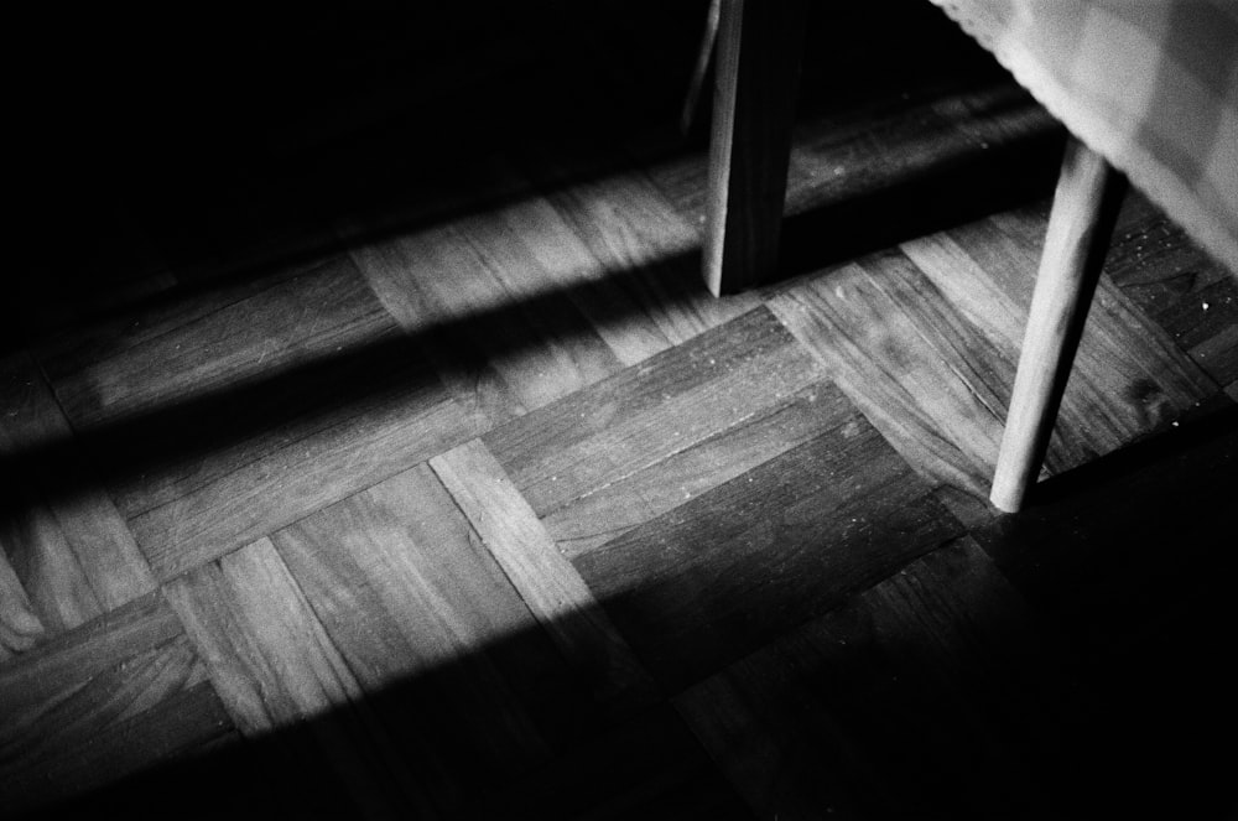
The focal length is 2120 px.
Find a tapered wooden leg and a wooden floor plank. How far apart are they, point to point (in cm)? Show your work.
Tapered wooden leg: at (1056, 313), depth ≈ 136.2 cm
Wooden floor plank: at (766, 552), depth ≈ 149.1 cm
Gap in the image plane ≈ 24.0 cm
Depth gap = 149.1 - 136.2 = 12.9 cm
Straight-line distance = √(gap in the image plane² + depth gap²) = √(24.0² + 12.9²) = 27.2 cm
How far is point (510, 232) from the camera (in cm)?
168.2
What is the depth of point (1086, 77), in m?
1.17
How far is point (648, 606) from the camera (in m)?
1.47
